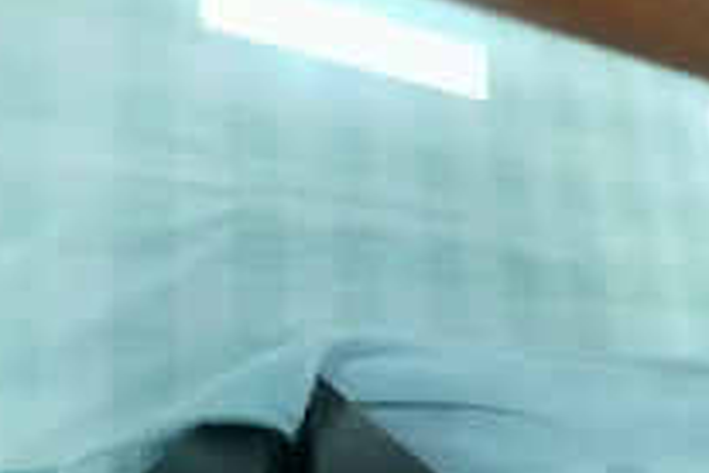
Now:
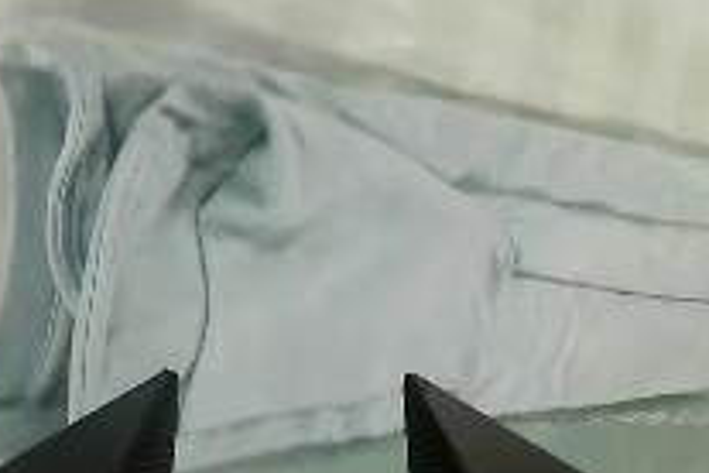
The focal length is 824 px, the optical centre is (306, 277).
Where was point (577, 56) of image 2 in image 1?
[392, 194]
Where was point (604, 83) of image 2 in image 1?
[425, 209]
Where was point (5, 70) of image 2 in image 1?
out of view
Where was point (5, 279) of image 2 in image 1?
out of view
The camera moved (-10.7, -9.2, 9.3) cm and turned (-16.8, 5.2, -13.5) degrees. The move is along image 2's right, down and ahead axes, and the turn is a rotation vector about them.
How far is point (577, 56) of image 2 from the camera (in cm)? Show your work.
Same point in image 1: (392, 194)
Lens distortion: small
With the camera's turn undone = (392, 194) rotated by (16.8, -5.2, 13.5) degrees = (368, -46)
Disparity in x = 368 − 577 = -209 px
Pixels from centre = 368 − 306 = 62 px
Depth = (focal length × move right − pixels from centre × move ahead) ÷ disparity = (824 × (-10.7) − 62 × 9.3) ÷ (-209) = (-8816.8 − 576.6) ÷ (-209) = -9393.4 ÷ (-209) = 44.9 cm
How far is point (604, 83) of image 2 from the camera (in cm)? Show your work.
Same point in image 1: (425, 209)
Lens distortion: small
With the camera's turn undone = (425, 209) rotated by (16.8, -5.2, 13.5) degrees = (398, -20)
Disparity in x = 398 − 604 = -206 px
Pixels from centre = 398 − 306 = 92 px
Depth = (focal length × move right − pixels from centre × move ahead) ÷ disparity = (824 × (-10.7) − 92 × 9.3) ÷ (-206) = (-8816.8 − 855.6) ÷ (-206) = -9672.4 ÷ (-206) = 47.0 cm
